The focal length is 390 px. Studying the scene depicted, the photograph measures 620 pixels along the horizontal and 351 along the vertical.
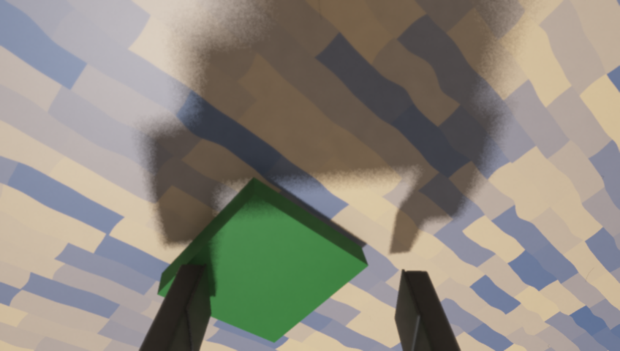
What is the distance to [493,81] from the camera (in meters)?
0.12

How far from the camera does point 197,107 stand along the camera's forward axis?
107 mm

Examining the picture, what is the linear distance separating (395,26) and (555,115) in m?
0.06

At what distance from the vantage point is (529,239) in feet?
0.52

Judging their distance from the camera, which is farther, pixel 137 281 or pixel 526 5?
pixel 137 281

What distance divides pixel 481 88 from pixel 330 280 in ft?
0.26

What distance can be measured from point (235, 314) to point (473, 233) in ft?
0.31

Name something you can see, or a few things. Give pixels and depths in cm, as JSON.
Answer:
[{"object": "tile", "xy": [268, 262], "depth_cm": 12.9}]

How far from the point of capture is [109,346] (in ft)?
0.51

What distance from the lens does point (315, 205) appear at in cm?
13.2

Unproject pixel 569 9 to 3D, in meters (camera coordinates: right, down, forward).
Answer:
(0.071, -0.046, 0.108)

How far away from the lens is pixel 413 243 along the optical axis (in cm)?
14.9

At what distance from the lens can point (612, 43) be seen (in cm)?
11.5

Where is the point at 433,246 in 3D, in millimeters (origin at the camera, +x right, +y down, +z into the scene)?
(48, 27, 151)

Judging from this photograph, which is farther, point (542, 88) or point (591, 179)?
point (591, 179)

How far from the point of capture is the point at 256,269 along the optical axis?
131 mm
